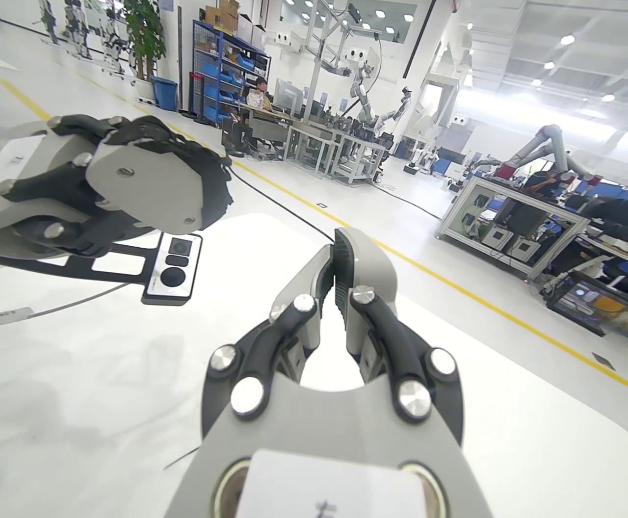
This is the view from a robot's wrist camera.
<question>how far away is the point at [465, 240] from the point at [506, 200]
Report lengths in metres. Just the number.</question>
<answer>0.72</answer>
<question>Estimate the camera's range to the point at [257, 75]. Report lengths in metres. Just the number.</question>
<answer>4.23</answer>
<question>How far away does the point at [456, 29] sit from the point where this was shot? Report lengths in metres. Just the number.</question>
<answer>4.63</answer>
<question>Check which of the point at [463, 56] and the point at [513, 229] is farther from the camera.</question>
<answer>point at [463, 56]</answer>
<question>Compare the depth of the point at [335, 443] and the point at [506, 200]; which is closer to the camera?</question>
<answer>point at [335, 443]</answer>
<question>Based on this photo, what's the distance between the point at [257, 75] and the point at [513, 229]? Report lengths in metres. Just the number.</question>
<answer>5.06</answer>
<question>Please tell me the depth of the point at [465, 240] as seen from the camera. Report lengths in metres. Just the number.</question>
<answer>2.93</answer>
